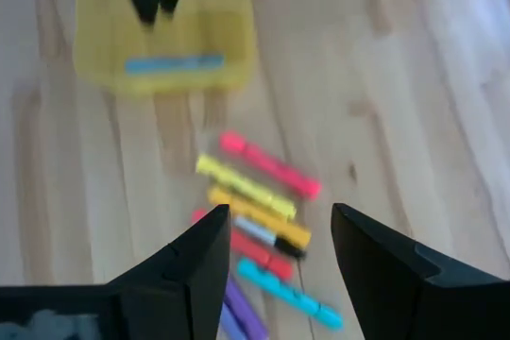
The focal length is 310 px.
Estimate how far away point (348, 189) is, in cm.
34.9
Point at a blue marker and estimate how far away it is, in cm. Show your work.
Position in the image: (269, 282)
Opposite edges: (238, 263), (342, 325)
Size in pixels = sqrt((342 - 238)**2 + (325 - 263)**2) = 121 px
True size ~ 12.3 cm
Depth = focal length * true size / size in pixels = 310 * 12.3 / 121 = 31.5 cm
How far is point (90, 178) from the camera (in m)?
0.35
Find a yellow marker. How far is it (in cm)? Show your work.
Position in the image: (227, 176)
Opposite edges: (197, 161), (296, 211)
Size in pixels = sqrt((296 - 197)**2 + (211 - 161)**2) = 111 px
True size ~ 12.0 cm
Depth = focal length * true size / size in pixels = 310 * 12.0 / 111 = 33.5 cm
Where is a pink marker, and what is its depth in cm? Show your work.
Position in the image: (237, 146)
Opposite edges: (221, 136), (317, 193)
Size in pixels = sqrt((317 - 221)**2 + (193 - 136)**2) = 112 px
True size ~ 12.5 cm
Depth = focal length * true size / size in pixels = 310 * 12.5 / 112 = 34.6 cm
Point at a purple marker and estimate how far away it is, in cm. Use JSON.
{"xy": [252, 324], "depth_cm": 31.3}
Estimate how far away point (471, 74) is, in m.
0.37
